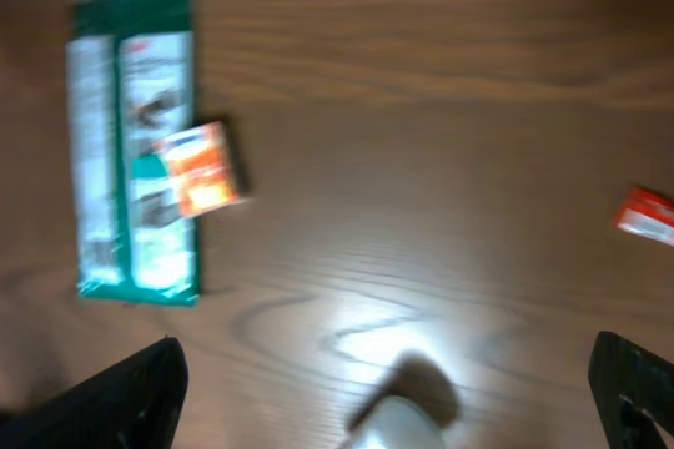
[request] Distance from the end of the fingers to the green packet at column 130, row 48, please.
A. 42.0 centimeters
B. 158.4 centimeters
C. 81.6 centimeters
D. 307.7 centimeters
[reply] A. 42.0 centimeters
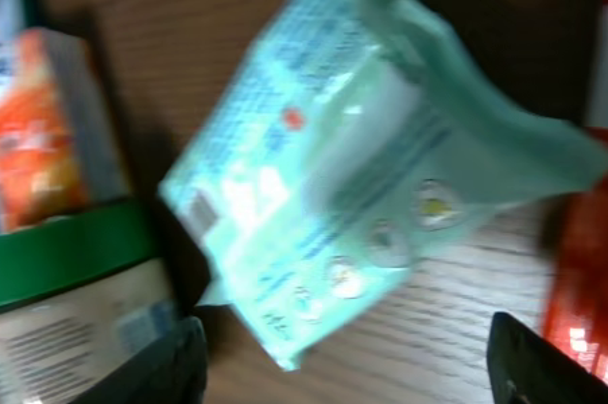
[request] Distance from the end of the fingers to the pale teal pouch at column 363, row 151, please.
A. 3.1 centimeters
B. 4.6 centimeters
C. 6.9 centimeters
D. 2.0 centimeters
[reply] B. 4.6 centimeters
